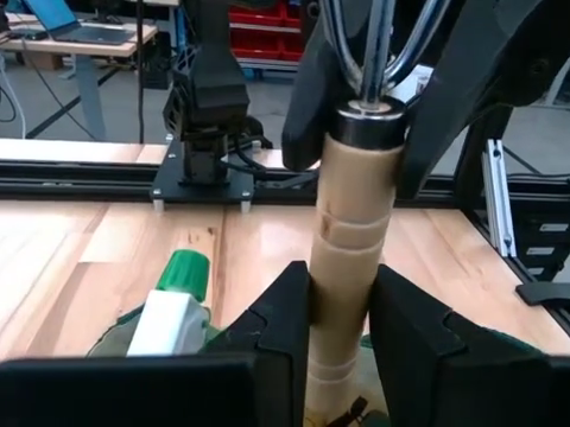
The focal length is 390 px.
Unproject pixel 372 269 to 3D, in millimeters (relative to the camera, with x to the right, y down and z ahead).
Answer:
(21, 14, 93)

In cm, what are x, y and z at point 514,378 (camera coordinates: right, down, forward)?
(2.4, 1.7, 3.9)

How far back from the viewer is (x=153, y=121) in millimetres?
2927

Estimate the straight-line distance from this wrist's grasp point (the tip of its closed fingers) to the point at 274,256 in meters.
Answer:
0.32

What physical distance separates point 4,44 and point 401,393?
1.95 m

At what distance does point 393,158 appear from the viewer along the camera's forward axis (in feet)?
0.27

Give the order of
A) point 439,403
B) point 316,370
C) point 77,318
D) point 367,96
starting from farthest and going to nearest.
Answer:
point 77,318, point 316,370, point 367,96, point 439,403

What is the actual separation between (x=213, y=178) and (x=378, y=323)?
16.74 inches

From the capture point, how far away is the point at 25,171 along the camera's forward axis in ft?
1.70

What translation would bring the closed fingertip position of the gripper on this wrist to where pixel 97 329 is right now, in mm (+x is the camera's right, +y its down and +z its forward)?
(-171, 76, 216)

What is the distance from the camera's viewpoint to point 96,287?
366 mm

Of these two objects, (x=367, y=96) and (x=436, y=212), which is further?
(x=436, y=212)

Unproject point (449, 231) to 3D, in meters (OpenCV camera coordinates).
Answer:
(0.217, 0.024, 0.495)

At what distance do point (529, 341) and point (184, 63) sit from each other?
1.457 ft

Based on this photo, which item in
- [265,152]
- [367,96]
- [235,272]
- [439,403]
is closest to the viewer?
[439,403]

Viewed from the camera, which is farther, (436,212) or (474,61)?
(436,212)

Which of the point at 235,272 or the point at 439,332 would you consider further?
the point at 235,272

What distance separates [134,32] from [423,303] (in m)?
2.18

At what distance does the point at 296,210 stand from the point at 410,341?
1.449 ft

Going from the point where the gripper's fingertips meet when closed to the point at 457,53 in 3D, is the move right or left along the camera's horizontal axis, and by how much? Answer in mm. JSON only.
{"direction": "right", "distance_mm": 19}

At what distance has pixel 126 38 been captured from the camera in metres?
1.78

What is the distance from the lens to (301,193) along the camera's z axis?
1.685 feet

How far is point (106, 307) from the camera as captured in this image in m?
0.35

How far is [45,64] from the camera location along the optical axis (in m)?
3.41

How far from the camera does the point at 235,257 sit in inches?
16.47

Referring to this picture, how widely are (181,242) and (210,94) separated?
165 millimetres

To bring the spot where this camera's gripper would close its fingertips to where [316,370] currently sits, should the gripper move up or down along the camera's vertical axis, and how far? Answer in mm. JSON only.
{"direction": "down", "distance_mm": 24}
